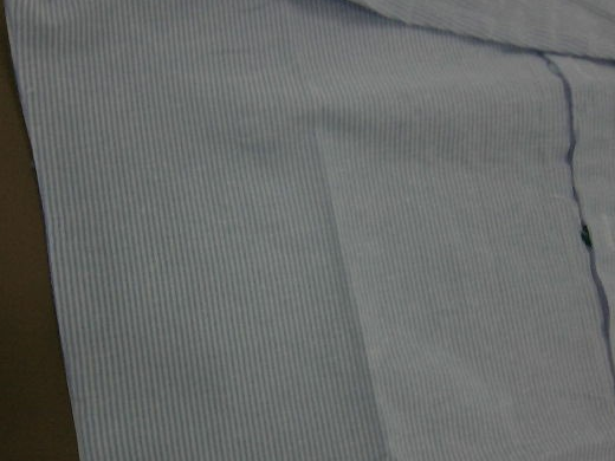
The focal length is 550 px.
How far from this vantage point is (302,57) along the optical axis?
0.855 ft

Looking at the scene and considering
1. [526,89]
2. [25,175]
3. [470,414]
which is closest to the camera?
[25,175]

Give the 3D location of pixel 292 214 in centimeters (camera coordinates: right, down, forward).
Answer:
(-0.7, -0.7, 25.6)

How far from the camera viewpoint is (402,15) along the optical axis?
27.7 centimetres

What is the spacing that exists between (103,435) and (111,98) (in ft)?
0.490

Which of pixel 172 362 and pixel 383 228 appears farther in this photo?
pixel 383 228

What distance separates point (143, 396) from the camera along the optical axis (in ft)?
0.771

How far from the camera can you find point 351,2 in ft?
0.908

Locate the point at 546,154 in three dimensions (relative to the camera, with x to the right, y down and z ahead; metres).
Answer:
(0.123, -0.039, 0.289)

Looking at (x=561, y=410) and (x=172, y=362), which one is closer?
(x=172, y=362)

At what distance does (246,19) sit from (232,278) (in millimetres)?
121

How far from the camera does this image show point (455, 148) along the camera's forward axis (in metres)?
0.273

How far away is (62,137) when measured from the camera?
0.798 feet

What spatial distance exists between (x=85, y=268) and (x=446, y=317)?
0.167m

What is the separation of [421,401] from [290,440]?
6.4 cm

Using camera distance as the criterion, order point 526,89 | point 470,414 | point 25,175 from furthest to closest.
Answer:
point 526,89 → point 470,414 → point 25,175

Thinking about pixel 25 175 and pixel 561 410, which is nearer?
pixel 25 175

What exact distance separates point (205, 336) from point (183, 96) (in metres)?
0.110

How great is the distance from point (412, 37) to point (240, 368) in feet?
0.587

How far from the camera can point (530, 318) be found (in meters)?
0.266

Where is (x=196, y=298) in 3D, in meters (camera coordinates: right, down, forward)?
(-0.050, 0.031, 0.245)

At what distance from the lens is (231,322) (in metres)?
0.247

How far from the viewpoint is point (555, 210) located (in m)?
0.286
